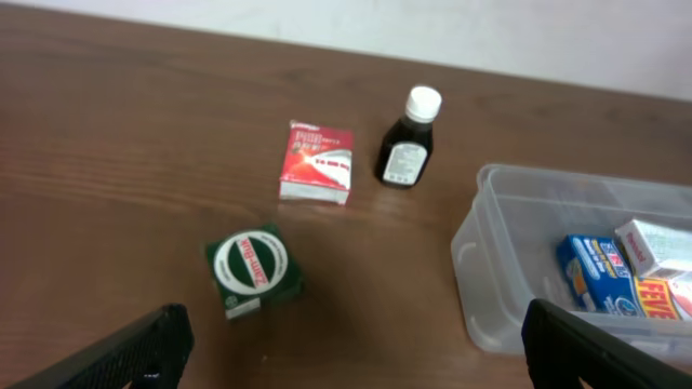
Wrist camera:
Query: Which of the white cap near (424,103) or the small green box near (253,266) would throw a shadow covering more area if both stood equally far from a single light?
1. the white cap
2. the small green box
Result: 2
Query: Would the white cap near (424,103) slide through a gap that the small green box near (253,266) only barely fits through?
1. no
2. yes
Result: 2
